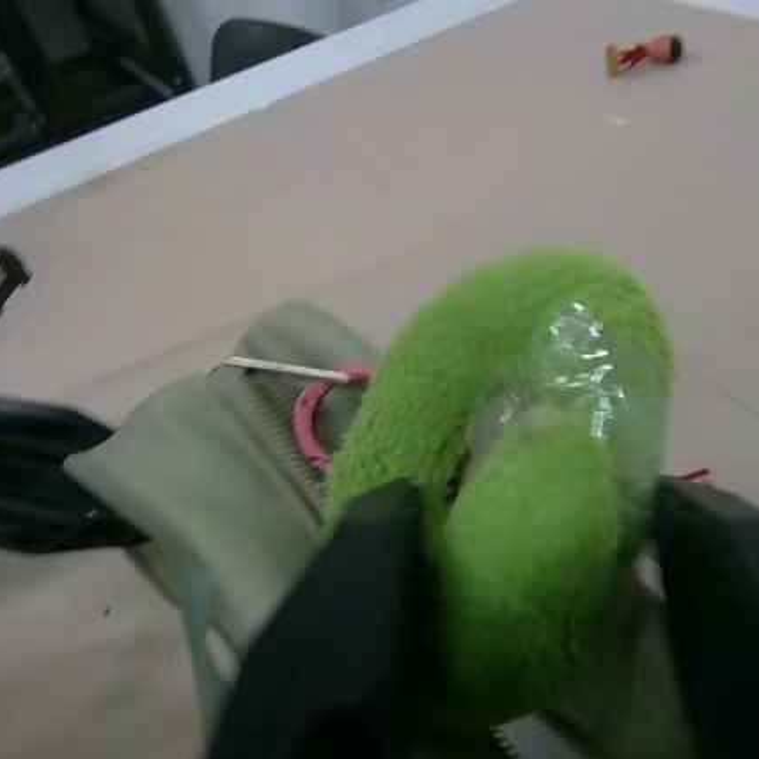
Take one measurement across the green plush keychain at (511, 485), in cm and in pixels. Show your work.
Real size ≈ 4.4 cm
Endpoints: (361, 410), (637, 548)
Size in the image = √((637 - 361)² + (548 - 410)²) = 309 px
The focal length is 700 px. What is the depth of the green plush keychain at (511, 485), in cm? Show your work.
Depth = focal length · real size / size in the image = 700 · 4.4 / 309 = 10.0 cm
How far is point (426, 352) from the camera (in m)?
0.098
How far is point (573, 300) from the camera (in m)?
0.098
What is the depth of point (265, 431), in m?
0.139
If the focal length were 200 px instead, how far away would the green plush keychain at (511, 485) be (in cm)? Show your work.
Depth = focal length · real size / size in the image = 200 · 4.4 / 309 = 2.8 cm
